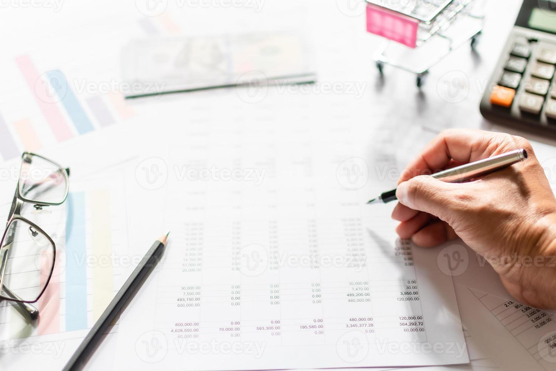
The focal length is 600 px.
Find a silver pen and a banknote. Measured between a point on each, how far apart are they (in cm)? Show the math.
Silver pen: at (466, 172), depth ≈ 40.9 cm
Banknote: at (215, 62), depth ≈ 52.0 cm
Offset in the image plane ≈ 20.7 cm
Depth offset = 52.0 − 40.9 = 11.1 cm
Distance = √(offset in the image plane² + depth offset²) = √(20.7² + 11.1²) = 23.5 cm
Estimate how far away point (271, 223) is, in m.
0.45
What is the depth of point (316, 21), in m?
0.54
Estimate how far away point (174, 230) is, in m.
0.45
